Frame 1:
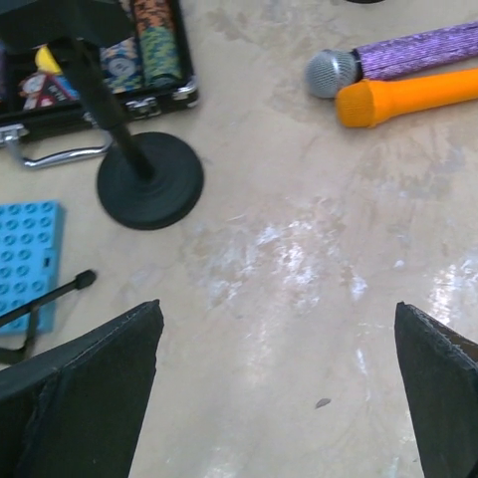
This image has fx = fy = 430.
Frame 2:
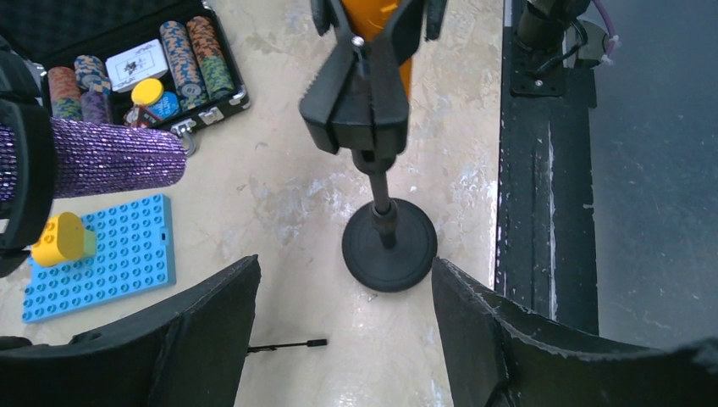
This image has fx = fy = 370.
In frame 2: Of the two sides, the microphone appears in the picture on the left.
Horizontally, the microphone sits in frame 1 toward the right.
